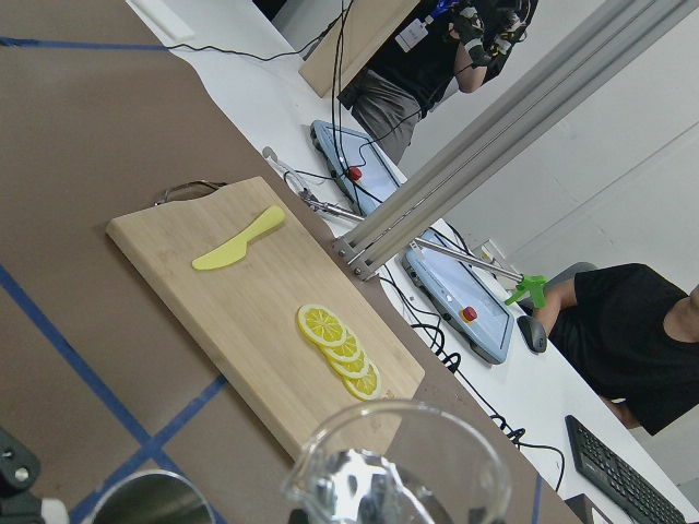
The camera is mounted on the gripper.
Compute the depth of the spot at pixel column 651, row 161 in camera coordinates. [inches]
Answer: In camera coordinates, the spot at pixel column 651, row 161 has a depth of 86.5 inches.
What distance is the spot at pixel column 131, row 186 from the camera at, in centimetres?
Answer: The distance between the lens and the spot at pixel column 131, row 186 is 50.9 centimetres.
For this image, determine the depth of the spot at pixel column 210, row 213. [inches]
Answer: The estimated depth of the spot at pixel column 210, row 213 from the camera is 21.1 inches.
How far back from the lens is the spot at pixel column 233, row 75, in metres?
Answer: The camera sees the spot at pixel column 233, row 75 at a depth of 1.033 metres.
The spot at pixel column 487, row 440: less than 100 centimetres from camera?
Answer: yes
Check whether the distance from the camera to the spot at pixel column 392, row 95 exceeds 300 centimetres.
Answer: no
